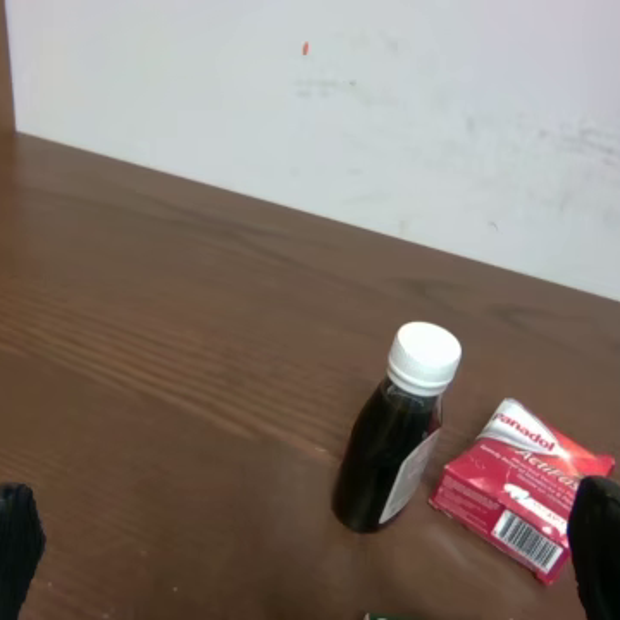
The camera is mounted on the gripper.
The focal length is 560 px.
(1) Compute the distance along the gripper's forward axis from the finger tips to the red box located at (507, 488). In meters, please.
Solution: Still 0.147 m.
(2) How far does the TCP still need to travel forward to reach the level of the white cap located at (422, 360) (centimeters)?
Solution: 13.5 cm more.
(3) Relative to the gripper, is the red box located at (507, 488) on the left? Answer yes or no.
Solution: No.
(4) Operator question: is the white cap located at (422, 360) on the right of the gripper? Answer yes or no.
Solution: Yes.
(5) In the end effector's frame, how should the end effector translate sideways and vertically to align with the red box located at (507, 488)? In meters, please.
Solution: To line the gripper up with the red box located at (507, 488) in its own frame, it should move 0.112 m to the right and 0.135 m down.
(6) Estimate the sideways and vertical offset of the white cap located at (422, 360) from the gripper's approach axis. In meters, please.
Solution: Shift 0.057 m to the right and 0.052 m down.
